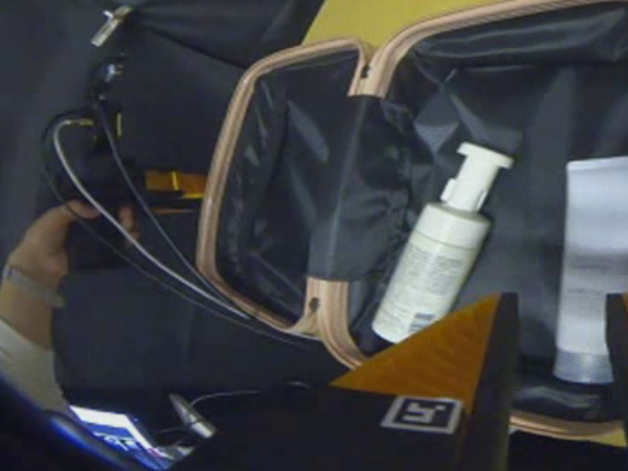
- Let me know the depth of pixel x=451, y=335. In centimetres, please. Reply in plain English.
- Somewhere near 12.0cm.
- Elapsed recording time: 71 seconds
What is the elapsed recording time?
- The elapsed recording time is 71 seconds.
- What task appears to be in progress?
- Packing or unpacking toiletries.
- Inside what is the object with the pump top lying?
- An open case with a dark lining.
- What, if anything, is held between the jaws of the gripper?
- Nothing appears to be held.
